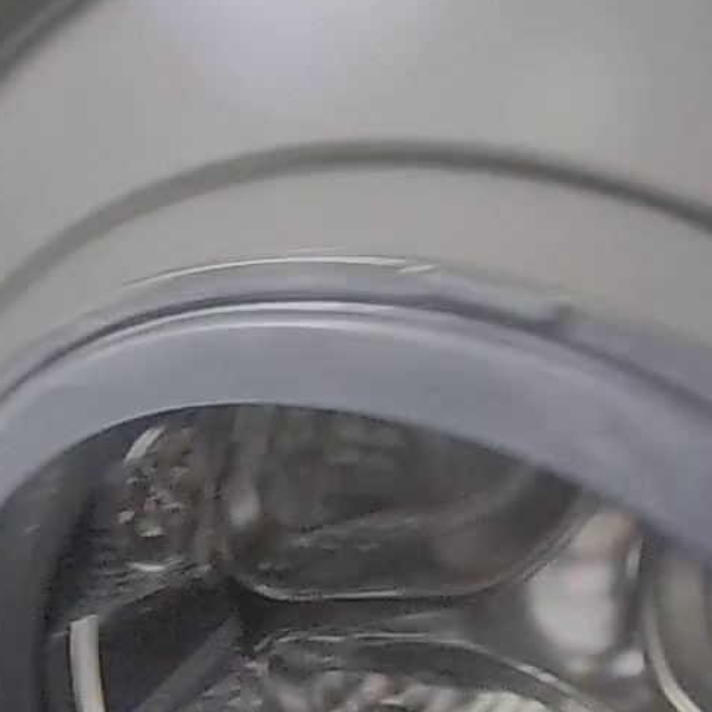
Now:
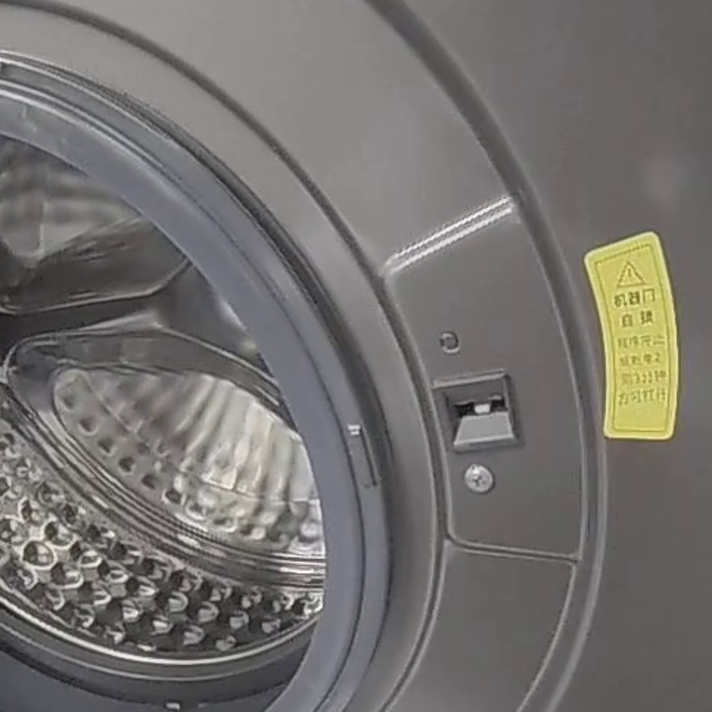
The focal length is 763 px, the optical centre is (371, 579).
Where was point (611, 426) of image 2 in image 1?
out of view
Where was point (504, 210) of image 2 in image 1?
out of view
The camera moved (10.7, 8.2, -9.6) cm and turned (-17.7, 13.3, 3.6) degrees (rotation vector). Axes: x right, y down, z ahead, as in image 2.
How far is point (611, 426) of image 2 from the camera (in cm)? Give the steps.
Match in image 1: out of view, so can't triangulate
Estimated depth ≈ 20.3 cm
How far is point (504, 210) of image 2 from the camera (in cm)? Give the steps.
Match in image 1: out of view, so can't triangulate
Estimated depth ≈ 18.0 cm
